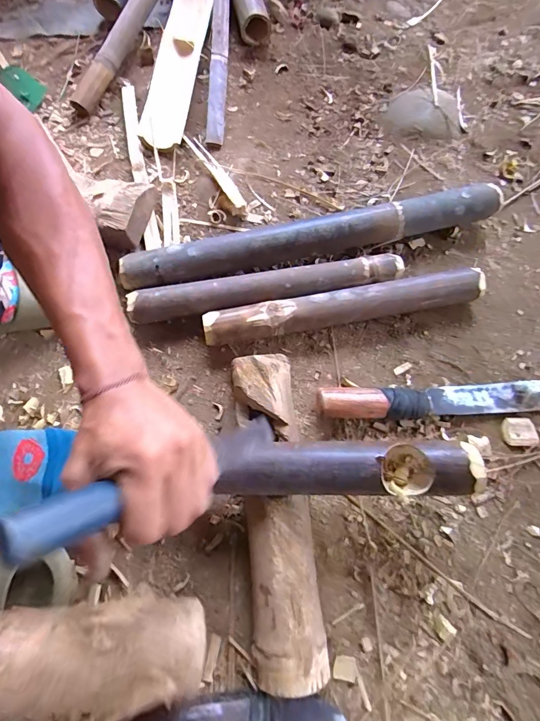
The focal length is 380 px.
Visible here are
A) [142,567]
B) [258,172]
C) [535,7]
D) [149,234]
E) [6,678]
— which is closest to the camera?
[6,678]

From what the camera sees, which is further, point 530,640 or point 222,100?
point 222,100

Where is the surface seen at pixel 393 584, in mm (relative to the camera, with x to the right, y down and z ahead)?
(131, 235, 461)

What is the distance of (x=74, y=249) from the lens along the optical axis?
0.272m

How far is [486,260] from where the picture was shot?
23.10 inches

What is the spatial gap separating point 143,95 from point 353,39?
442mm

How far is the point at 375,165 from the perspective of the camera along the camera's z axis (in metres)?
0.616

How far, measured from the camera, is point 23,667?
298 mm

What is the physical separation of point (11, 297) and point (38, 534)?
14.25 inches

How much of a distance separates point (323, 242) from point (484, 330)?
256 millimetres

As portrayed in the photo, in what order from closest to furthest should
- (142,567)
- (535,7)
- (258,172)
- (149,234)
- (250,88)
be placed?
(142,567) → (149,234) → (258,172) → (250,88) → (535,7)

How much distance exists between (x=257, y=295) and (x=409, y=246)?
0.257m

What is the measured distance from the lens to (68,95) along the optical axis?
2.056 feet

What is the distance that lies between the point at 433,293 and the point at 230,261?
273mm

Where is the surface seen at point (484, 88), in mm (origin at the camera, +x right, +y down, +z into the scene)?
(427, -549, 709)

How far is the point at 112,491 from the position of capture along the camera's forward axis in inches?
9.23

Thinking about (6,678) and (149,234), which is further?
(149,234)

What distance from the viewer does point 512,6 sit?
0.774 m

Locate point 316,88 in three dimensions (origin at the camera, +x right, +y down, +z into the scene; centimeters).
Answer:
(8.7, -52.3, 65.6)

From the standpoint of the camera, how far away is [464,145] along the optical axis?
0.646 m

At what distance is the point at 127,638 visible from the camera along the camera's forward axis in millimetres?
328

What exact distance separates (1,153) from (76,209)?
0.060 meters
